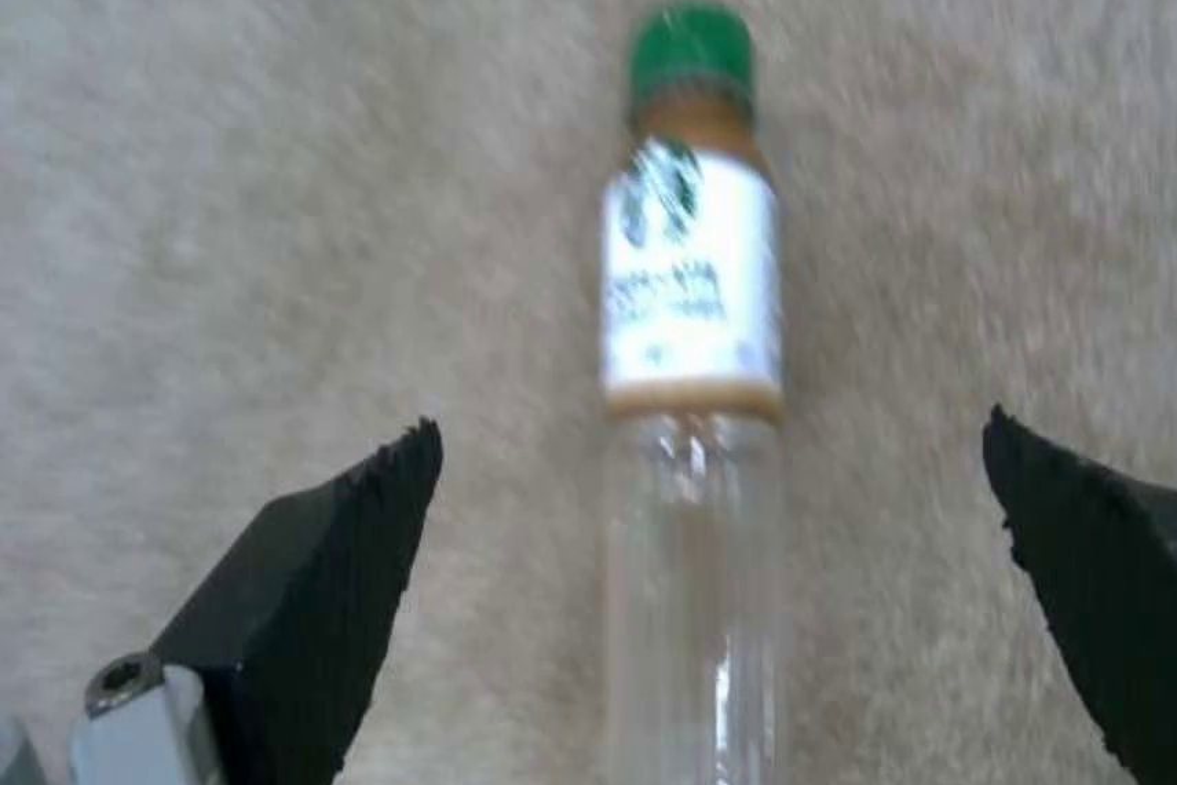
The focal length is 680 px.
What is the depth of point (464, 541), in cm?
25.6
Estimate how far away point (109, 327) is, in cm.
27.0
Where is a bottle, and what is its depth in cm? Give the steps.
Position in the image: (690, 273)
Edge pixels: (607, 409), (782, 408)
Size in the image = sqrt((782 - 607)^2 + (409 - 408)^2) = 175 px
Actual size ≈ 5.6 cm
Distance from the camera = focal length * actual size / size in the image = 680 * 5.6 / 175 = 21.8 cm
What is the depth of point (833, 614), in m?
0.249
